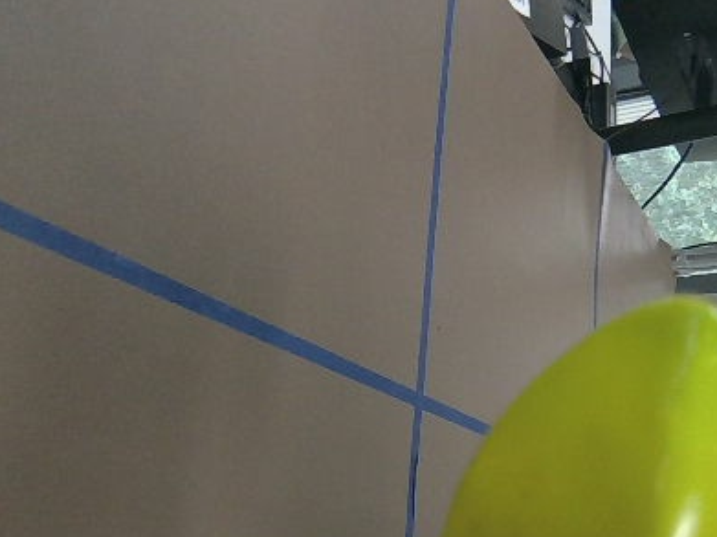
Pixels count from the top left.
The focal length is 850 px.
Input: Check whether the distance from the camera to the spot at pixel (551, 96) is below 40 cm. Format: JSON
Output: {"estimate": false}
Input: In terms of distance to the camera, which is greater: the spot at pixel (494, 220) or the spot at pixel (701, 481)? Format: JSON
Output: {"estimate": "spot at pixel (494, 220)"}
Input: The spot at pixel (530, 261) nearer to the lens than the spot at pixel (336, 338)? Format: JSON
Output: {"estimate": false}
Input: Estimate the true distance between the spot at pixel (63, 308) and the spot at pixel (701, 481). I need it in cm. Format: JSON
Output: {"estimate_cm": 27.0}
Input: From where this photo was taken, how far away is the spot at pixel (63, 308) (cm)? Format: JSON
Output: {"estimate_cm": 33.2}
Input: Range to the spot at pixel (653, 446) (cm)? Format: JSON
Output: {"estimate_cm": 11.7}
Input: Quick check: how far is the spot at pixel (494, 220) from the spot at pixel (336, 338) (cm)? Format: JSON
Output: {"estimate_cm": 26.3}
